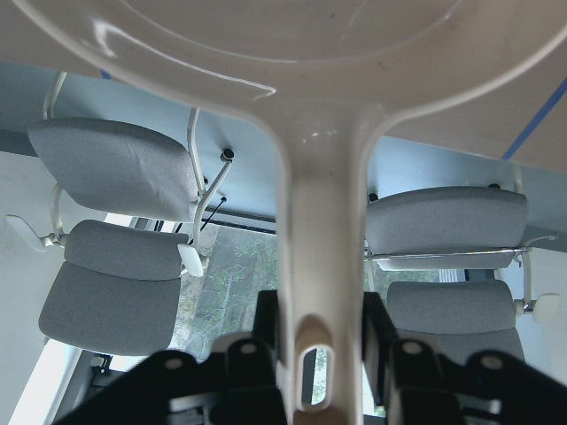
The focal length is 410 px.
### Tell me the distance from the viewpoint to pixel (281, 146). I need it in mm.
136 mm

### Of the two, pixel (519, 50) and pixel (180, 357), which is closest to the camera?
Pixel (180, 357)

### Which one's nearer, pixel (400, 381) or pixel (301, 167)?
Pixel (400, 381)

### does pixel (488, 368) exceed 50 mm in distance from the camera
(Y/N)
Y

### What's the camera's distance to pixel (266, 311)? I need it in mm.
131 mm

